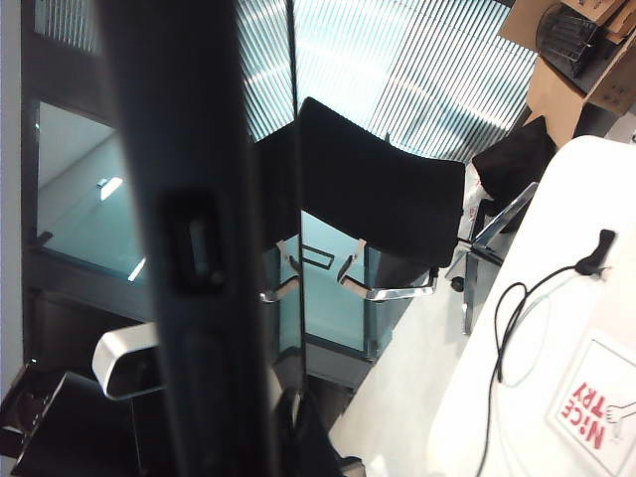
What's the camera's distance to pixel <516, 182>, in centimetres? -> about 188 cm
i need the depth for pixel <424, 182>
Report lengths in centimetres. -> about 167 cm
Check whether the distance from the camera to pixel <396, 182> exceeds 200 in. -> nope
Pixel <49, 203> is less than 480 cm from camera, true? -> yep
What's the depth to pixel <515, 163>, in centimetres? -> about 186 cm
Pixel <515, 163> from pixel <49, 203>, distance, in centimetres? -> about 311 cm
